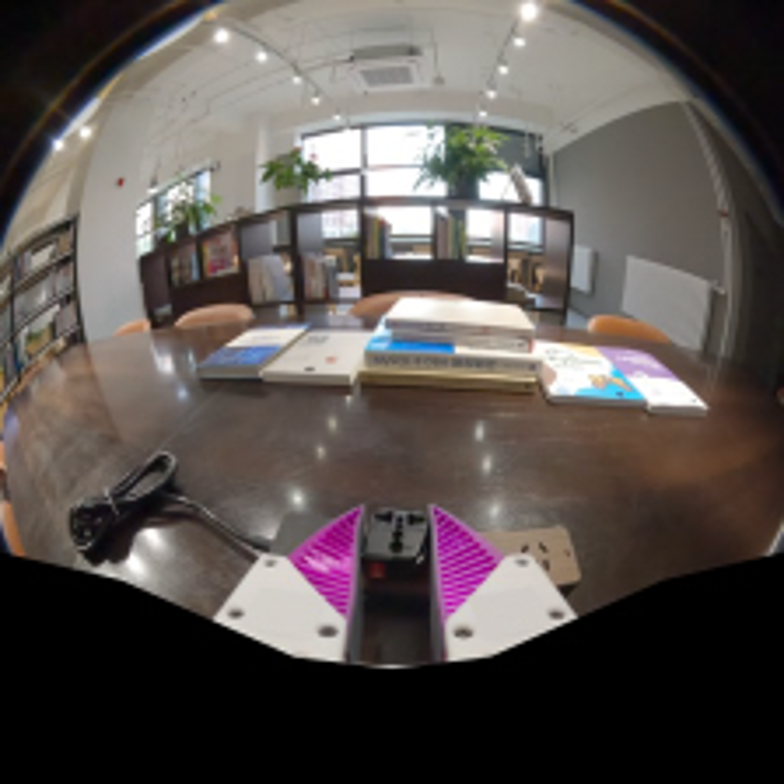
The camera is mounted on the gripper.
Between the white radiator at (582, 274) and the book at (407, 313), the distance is 485.9 centimetres.
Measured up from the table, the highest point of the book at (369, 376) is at 1.8 centimetres.
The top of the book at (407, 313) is 9.1 centimetres above the table.
